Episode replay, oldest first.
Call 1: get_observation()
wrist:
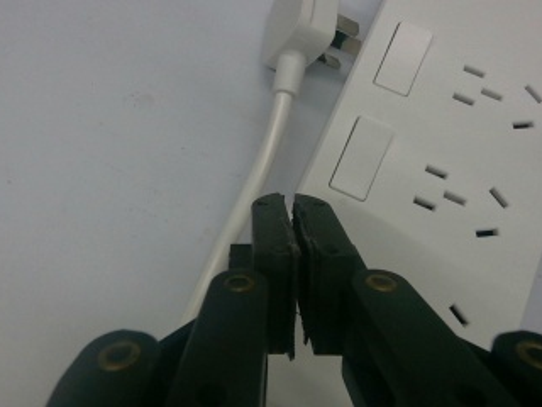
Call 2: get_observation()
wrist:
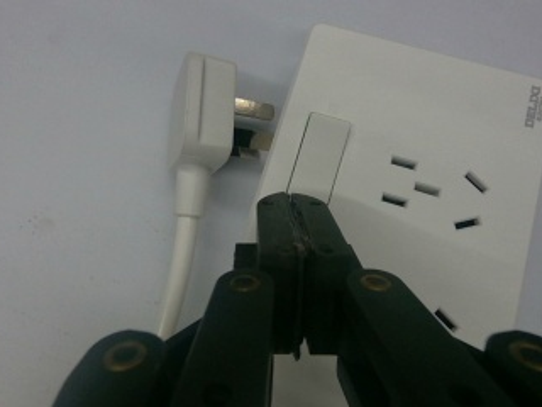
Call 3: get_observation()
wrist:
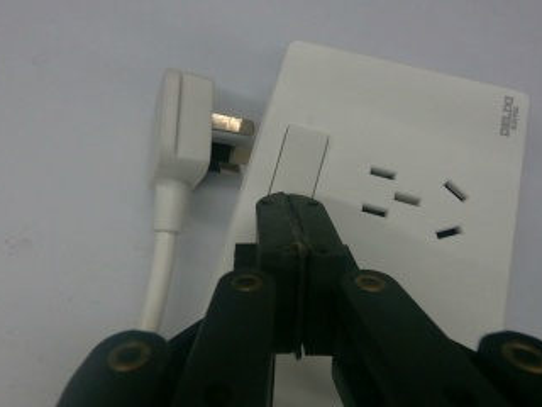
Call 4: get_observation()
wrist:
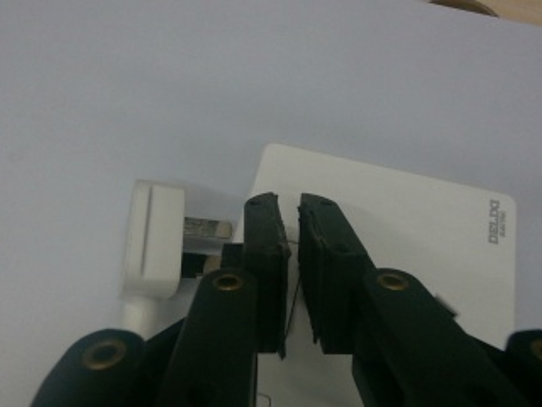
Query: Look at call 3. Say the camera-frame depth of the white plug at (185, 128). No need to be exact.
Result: 113 mm.
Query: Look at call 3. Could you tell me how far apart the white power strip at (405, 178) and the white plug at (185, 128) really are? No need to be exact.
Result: 71 mm.
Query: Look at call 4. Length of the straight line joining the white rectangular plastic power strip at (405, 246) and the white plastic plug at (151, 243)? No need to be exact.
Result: 76 mm.
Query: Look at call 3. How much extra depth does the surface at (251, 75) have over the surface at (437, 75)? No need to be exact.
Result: 26 mm.
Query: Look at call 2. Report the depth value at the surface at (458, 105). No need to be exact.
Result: 122 mm.
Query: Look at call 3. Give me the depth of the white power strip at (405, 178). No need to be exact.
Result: 117 mm.
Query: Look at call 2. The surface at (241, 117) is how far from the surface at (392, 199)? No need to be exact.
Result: 62 mm.
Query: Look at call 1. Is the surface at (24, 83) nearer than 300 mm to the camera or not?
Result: Yes.
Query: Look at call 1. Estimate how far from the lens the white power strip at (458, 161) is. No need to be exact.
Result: 134 mm.
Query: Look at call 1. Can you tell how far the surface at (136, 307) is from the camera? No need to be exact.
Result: 144 mm.
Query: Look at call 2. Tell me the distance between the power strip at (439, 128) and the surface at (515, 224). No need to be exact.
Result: 38 mm.
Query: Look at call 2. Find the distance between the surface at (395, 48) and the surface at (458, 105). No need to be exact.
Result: 28 mm.
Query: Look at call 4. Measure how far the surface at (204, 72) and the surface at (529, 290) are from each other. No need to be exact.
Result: 156 mm.
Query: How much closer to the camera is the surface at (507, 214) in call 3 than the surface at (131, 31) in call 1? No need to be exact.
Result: 52 mm.
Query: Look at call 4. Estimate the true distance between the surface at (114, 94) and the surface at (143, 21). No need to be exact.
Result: 45 mm.
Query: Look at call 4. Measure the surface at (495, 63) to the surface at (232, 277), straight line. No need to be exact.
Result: 167 mm.
